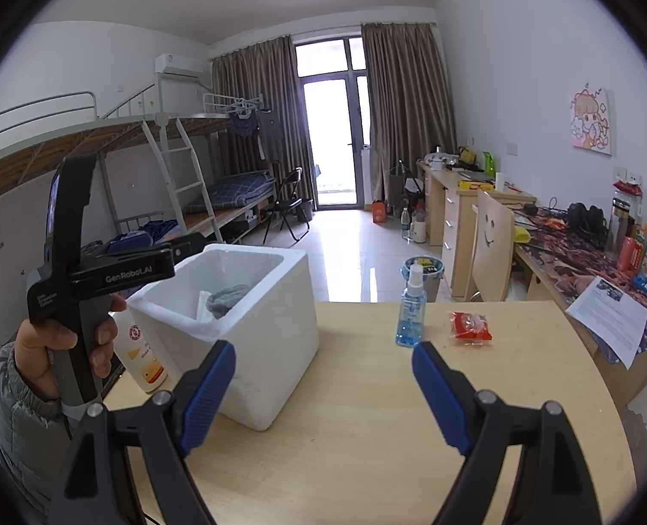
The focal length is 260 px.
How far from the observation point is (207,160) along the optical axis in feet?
11.17

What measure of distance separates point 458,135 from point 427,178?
3.417 feet

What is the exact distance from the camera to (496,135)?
164.5cm

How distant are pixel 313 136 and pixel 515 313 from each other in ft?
11.86

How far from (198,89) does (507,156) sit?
391.5 centimetres

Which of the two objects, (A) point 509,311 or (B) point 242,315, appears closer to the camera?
(B) point 242,315

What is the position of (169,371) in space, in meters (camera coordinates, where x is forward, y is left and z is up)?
(0.294, 0.214, -0.148)

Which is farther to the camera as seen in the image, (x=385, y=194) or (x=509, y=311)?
(x=385, y=194)

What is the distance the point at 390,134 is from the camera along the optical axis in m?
2.99

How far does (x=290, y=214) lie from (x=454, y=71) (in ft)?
9.46

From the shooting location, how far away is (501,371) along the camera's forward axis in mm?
287

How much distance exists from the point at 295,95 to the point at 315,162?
40.95 inches

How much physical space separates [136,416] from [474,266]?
121.9cm

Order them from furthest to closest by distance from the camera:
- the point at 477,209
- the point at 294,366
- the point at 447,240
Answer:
1. the point at 447,240
2. the point at 477,209
3. the point at 294,366

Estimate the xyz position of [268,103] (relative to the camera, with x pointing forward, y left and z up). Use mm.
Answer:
(3102, 763, 2219)

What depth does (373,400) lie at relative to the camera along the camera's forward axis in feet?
0.95

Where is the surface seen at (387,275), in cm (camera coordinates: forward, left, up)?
(203.1, -50.8, -9.8)

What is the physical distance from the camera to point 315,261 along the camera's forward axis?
235.3 centimetres

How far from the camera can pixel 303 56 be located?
9.465ft

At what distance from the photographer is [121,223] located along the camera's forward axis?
77.85 inches

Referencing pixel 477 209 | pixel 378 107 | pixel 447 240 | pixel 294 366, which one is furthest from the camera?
pixel 378 107

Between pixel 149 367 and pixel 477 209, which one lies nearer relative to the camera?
pixel 149 367

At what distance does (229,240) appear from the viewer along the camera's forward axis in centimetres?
276.3
